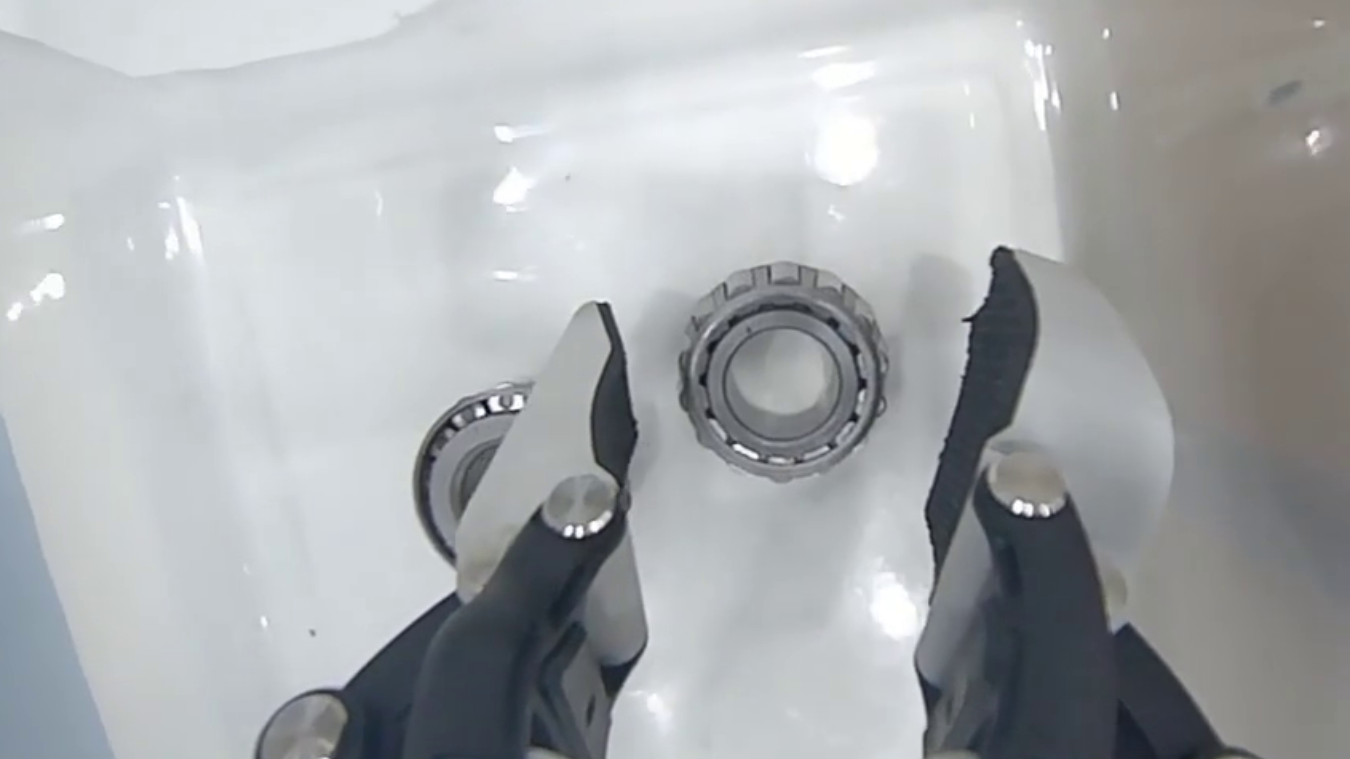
How much jaw opening does the metal roller bearing at (782, 368) require? Report lengths in mm. Number only.
Answer:
35
